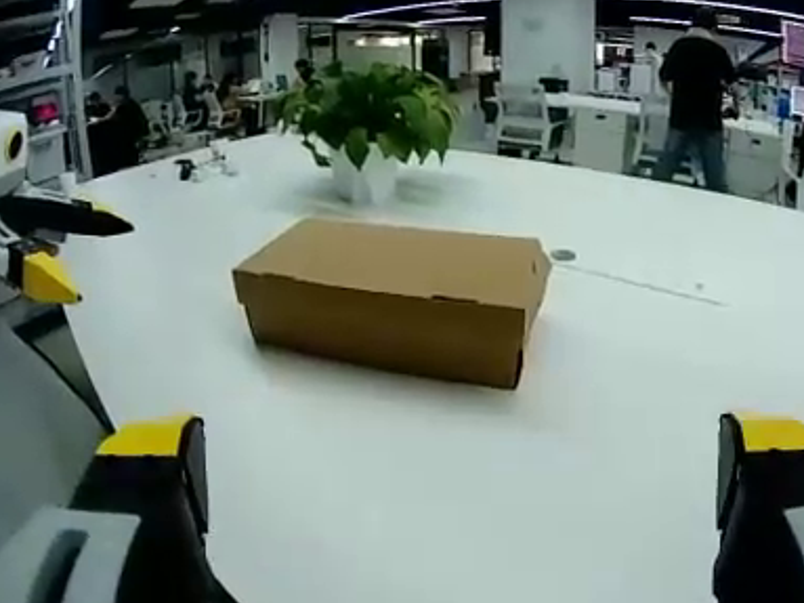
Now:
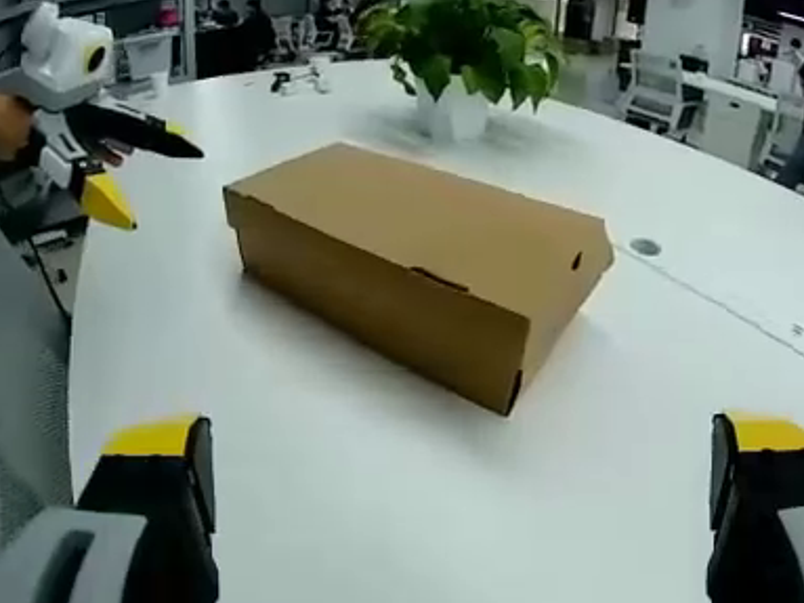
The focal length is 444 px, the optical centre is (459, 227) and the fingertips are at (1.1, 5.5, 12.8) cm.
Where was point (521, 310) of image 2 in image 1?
[516, 305]
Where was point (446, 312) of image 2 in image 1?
[456, 323]
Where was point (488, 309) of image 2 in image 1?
[493, 311]
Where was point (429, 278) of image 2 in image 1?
[444, 300]
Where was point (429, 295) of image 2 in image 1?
[441, 314]
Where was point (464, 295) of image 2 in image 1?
[474, 305]
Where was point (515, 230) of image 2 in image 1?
[483, 258]
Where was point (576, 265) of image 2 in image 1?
[534, 271]
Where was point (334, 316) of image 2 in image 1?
[348, 354]
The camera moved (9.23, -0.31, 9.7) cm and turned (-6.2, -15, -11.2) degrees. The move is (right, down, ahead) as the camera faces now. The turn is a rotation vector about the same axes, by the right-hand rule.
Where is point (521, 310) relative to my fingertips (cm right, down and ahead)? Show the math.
Same point in image 1: (516, 305)
Lens distortion: small
With the camera's turn undone = (516, 305) rotated by (6.2, 15, 11.2) degrees = (626, 282)
Parallax in x = 626 - 521 = 105 px
Pixels from centre = 626 - 459 = 167 px
Depth = (focal length * move right - pixels from centre * move ahead) / parallax = (444 * 9.23 - 167 * 9.7) / 105 = (4098.12 - 1619.9) / 105 = 2478.22 / 105 = 23.6 cm
Right of the camera = (x - centre x) * depth / focal length = (521 - 459) * 23.6 / 444 = 3.3 cm
Down from the camera = (y - centre y) * depth / focal length = (310 - 227) * 23.6 / 444 = 4.4 cm
Offset = (right, down, depth) - fingertips = (3.3, 4.4, 23.6) - (1.1, 5.5, 12.8) = (2.2, -1.1, 10.8) cm
If I closed now, would that point be between the fingertips? no
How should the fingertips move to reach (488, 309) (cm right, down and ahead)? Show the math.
Same point in image 1: (493, 311)
Lens distortion: small
With the camera's turn undone = (493, 311) rotated by (6.2, 15, 11.2) degrees = (600, 282)
Parallax in x = 600 - 488 = 112 px
Pixels from centre = 600 - 459 = 141 px
Depth = (focal length * move right - pixels from centre * move ahead) / parallax = (444 * 9.23 - 141 * 9.7) / 112 = (4098.12 - 1367.7) / 112 = 2730.42 / 112 = 24.4 cm
Right of the camera = (x - centre x) * depth / focal length = (488 - 459) * 24.4 / 444 = 1.6 cm
Down from the camera = (y - centre y) * depth / focal length = (309 - 227) * 24.4 / 444 = 4.5 cm
Offset = (right, down, depth) - fingertips = (1.6, 4.5, 24.4) - (1.1, 5.5, 12.8) = (0.5, -1.0, 11.6) cm
If I closed now, would that point be between the fingertips? no
